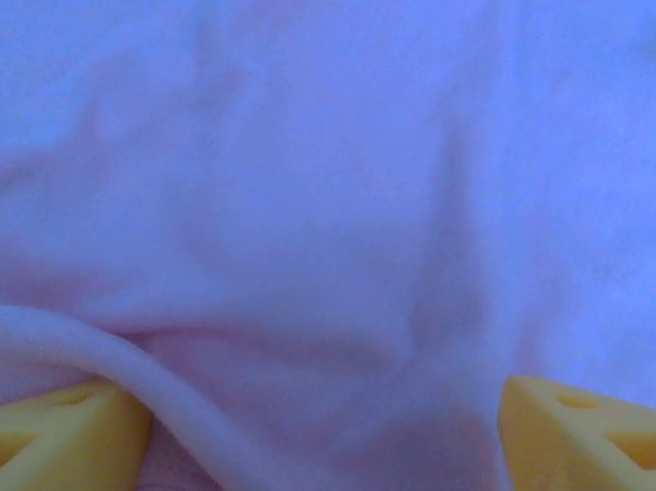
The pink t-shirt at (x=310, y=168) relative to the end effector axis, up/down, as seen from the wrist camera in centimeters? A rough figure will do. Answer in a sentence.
In the wrist camera image, the vertical offset of the pink t-shirt at (x=310, y=168) from the gripper's pointing line is 3 cm up.

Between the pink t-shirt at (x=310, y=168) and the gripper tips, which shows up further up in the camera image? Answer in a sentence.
In the camera image, the pink t-shirt at (x=310, y=168) appears further up.

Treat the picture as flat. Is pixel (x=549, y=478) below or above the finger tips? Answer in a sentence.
In the picture, pixel (x=549, y=478) is below the finger tips.

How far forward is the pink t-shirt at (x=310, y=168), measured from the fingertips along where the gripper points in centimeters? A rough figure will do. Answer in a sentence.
Along the tool axis, the pink t-shirt at (x=310, y=168) sits beyond the tool tip by 4 cm.

